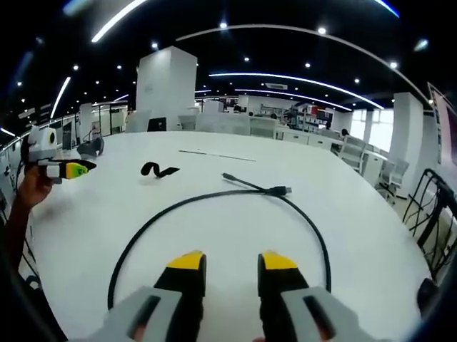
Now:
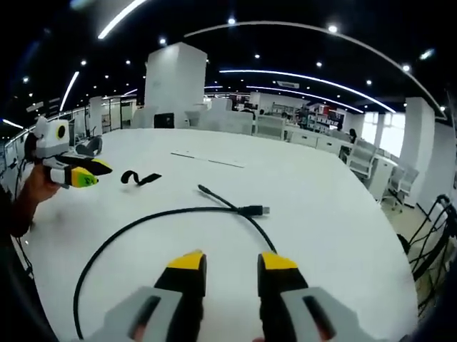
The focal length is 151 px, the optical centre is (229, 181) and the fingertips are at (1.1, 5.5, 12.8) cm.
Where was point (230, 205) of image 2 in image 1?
[258, 187]
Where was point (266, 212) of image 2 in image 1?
[289, 192]
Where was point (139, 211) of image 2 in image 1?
[163, 201]
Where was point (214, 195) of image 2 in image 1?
[240, 181]
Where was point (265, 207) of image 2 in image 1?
[288, 188]
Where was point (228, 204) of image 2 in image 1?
[256, 186]
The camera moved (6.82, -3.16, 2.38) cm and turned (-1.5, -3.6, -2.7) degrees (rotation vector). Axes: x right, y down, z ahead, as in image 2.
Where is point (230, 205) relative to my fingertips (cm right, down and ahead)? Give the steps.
Same point in image 1: (258, 187)
Lens distortion: small
Corrected for the turn = (258, 187) rotated by (1.5, 3.6, 2.7) degrees = (268, 185)
Disparity in x = 268 - 230 = 38 px
Pixels from centre = 268 - 229 = 39 px
Depth = (focal length * move right - pixels from centre * move ahead) / disparity = (151 * 6.82 - 39 * 2.38) / 38 = (1029.82 - 92.82) / 38 = 937 / 38 = 24.7 cm
Right of the camera = (x - centre x) * depth / focal length = (230 - 229) * 24.7 / 151 = 0.2 cm
Down from the camera = (y - centre y) * depth / focal length = (205 - 181) * 24.7 / 151 = 3.9 cm
Offset = (right, down, depth) - fingertips = (0.2, 3.9, 24.7) - (1.1, 5.5, 12.8) = (-0.9, -1.6, 11.9) cm
Between the fingers? no
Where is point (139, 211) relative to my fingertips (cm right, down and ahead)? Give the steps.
Same point in image 1: (163, 201)
Lens distortion: too large to triangulate
Estimated depth ≈ 22.5 cm
Right of the camera ≈ -15.7 cm
Down from the camera ≈ 5.2 cm
Offset = (right, down, depth) - fingertips = (-15.7, 5.2, 22.5) - (1.1, 5.5, 12.8) = (-16.8, -0.3, 9.7) cm
Between the fingers? no
